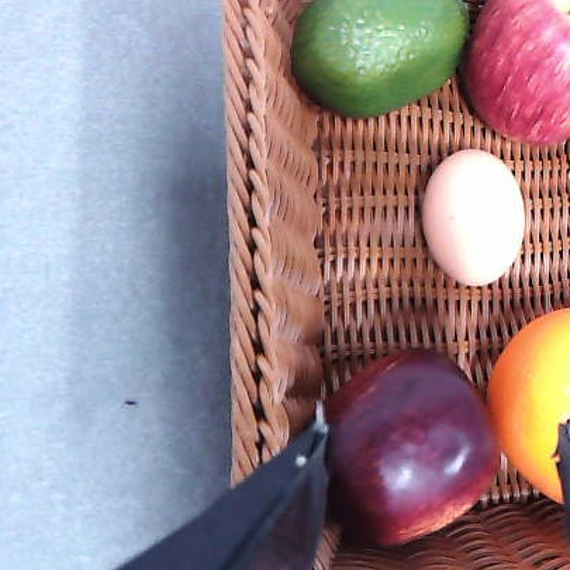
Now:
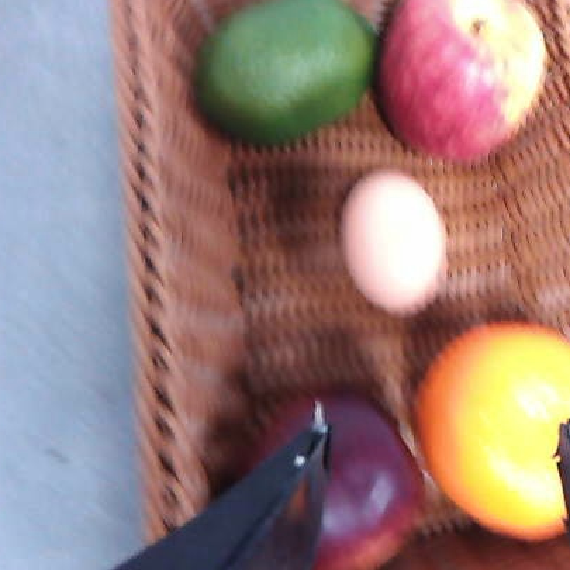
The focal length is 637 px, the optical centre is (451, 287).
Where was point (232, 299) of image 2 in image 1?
[315, 264]
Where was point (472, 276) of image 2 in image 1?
[544, 261]
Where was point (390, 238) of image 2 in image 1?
[476, 214]
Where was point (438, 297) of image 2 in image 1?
[511, 279]
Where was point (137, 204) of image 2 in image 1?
[242, 159]
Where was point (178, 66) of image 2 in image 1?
[278, 33]
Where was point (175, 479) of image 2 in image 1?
[266, 423]
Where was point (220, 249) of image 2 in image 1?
[307, 215]
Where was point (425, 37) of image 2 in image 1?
[527, 17]
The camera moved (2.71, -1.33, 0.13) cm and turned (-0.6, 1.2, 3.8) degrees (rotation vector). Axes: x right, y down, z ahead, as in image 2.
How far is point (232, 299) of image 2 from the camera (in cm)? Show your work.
Same point in image 1: (315, 264)
Lens distortion: small
Corrected for the turn = (315, 264) rotated by (0.6, -1.2, -3.8) degrees = (299, 267)
Shift in x = 299 - 232 = 67 px
Pixels from centre = 299 - 451 = -152 px
Depth = (focal length * move right - pixels from centre * move ahead) / shift = (637 * 2.71 - (-152) * 0.13) / 67 = (1726.27 - (-19.76)) / 67 = 1746.03 / 67 = 26.1 cm
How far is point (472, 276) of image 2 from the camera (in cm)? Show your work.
Same point in image 1: (544, 261)
Lens distortion: small
Corrected for the turn = (544, 261) rotated by (0.6, -1.2, -3.8) degrees = (528, 249)
Shift in x = 528 - 472 = 56 px
Pixels from centre = 528 - 451 = 77 px
Depth = (focal length * move right - pixels from centre * move ahead) / shift = (637 * 2.71 - 77 * 0.13) / 56 = (1726.27 - 10.01) / 56 = 1716.26 / 56 = 30.6 cm
